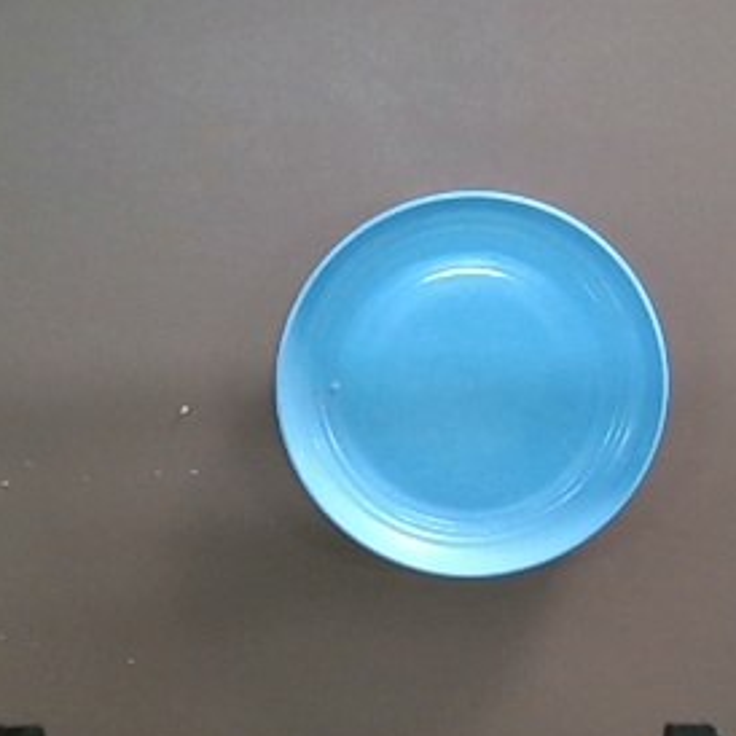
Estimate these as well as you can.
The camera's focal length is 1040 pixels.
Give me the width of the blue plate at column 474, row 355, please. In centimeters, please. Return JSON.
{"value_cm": 19.7}

